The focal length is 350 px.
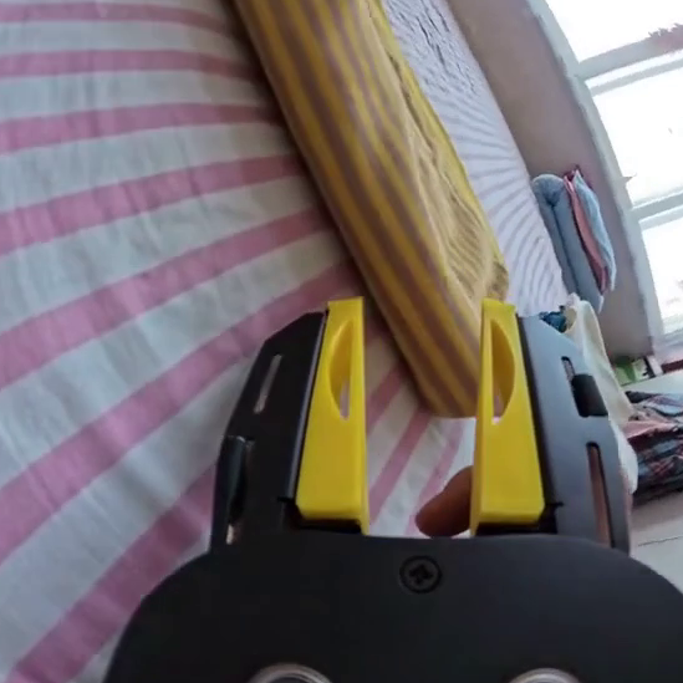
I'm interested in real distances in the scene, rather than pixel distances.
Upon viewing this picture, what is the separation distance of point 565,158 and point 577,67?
0.793 meters

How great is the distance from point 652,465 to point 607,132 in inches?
87.98

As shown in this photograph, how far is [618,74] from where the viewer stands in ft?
4.885

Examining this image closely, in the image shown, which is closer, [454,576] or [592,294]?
[454,576]

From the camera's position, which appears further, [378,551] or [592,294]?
[592,294]

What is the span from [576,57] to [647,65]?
22.67 inches

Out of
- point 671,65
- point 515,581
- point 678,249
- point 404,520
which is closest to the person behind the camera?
point 515,581

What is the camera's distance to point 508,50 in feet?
5.362

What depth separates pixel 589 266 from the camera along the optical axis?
60.37 inches

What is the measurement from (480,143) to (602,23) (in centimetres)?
233.5

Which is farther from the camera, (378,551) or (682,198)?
(682,198)

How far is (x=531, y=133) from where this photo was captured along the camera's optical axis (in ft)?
6.038

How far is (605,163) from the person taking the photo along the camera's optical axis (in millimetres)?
1711

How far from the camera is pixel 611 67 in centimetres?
148.5

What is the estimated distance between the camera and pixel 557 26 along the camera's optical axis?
1.484 meters

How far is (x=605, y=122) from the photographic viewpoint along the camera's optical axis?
5.643 ft

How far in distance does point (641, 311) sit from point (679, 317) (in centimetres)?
50.4

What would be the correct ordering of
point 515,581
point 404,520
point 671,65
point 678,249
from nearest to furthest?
point 515,581
point 404,520
point 671,65
point 678,249

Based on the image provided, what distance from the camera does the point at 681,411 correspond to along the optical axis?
131.9cm

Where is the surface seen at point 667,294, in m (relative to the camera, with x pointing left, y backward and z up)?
(-2.644, -1.994, 0.328)

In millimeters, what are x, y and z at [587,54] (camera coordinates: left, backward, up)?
(-1696, -1533, 2113)

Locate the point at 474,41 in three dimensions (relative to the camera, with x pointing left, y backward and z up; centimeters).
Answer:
(-80.7, -169.9, 205.9)

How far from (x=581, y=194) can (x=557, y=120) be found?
2.606ft
